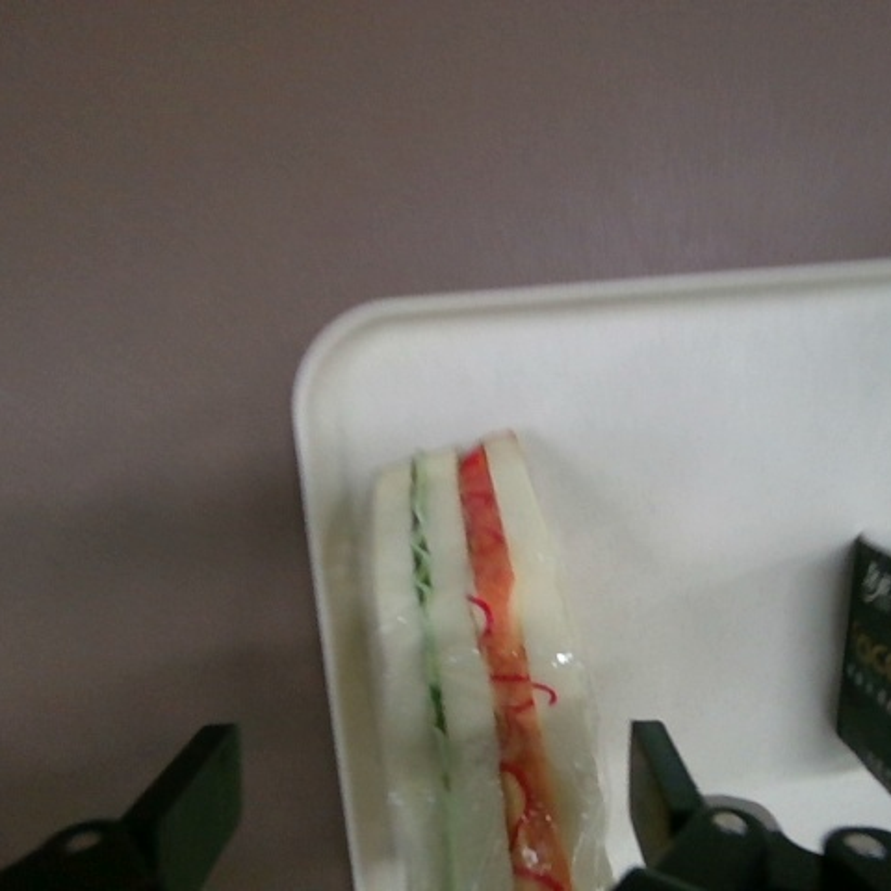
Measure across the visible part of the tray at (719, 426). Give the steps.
Real span ≈ 18.1 cm
Opposite edges: (707, 276), (722, 791)
Span in pixels = √((722 − 707)² + (791 − 276)²) = 515 px
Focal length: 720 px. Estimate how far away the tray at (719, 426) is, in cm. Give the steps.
Distance = focal length × real span ÷ span in pixels = 720 × 18.1 ÷ 515 = 25.3 cm
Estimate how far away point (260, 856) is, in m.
0.25
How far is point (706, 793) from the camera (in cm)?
25.7
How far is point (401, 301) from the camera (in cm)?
23.1
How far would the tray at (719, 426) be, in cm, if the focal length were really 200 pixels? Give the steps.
Distance = focal length × real span ÷ span in pixels = 200 × 18.1 ÷ 515 = 7.0 cm
